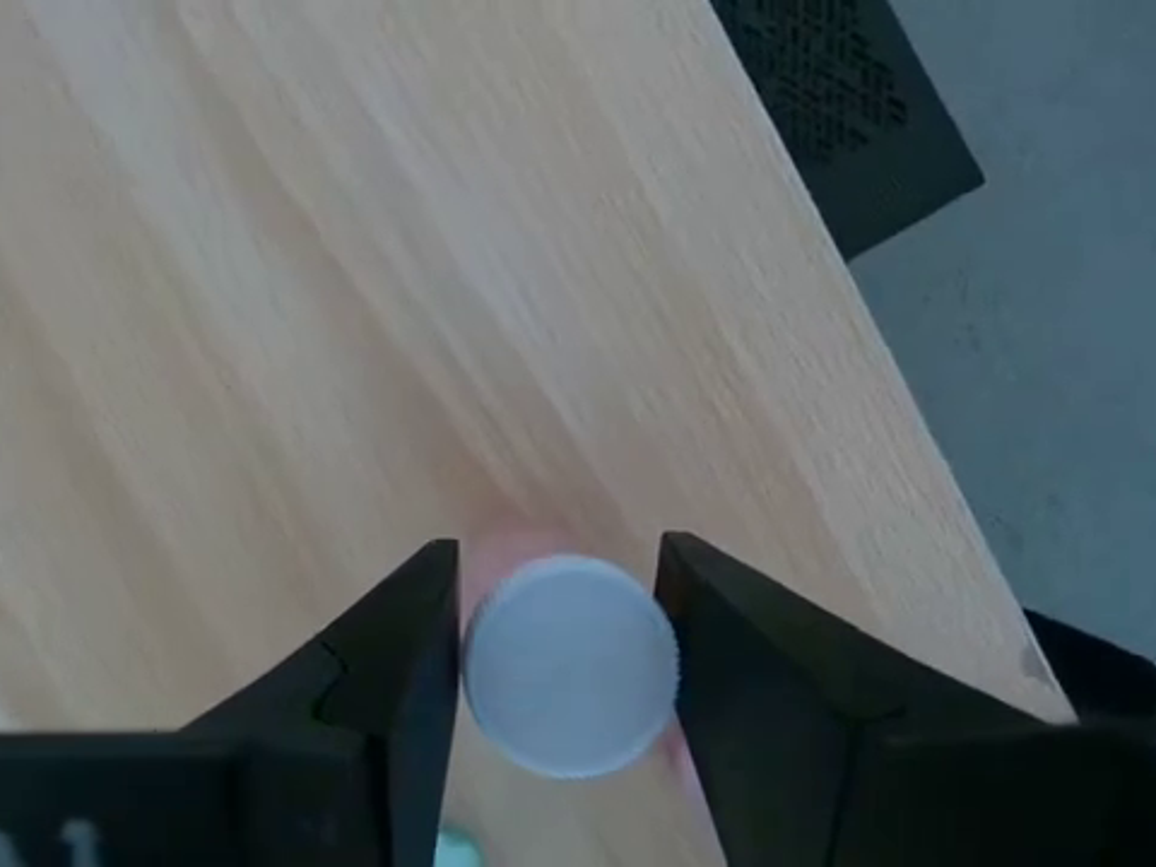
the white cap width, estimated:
1.0 inches
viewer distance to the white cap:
3.5 inches
